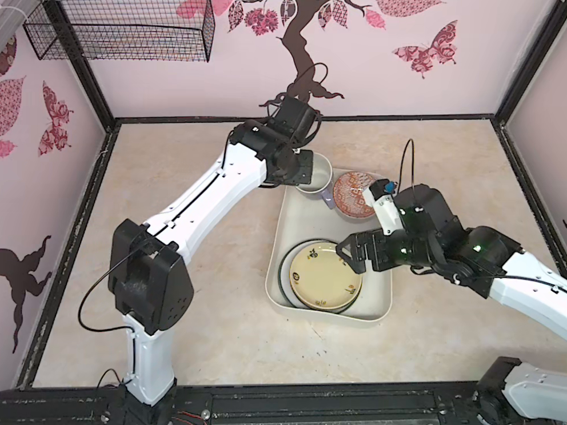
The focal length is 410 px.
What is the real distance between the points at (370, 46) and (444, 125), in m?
0.328
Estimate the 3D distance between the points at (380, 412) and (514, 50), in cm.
96.0
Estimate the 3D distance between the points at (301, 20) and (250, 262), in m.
0.603
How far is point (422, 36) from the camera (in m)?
1.084
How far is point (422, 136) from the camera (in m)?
1.192
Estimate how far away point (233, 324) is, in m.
0.873
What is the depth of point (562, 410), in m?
0.558
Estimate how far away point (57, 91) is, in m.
0.994
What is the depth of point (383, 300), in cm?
87.9
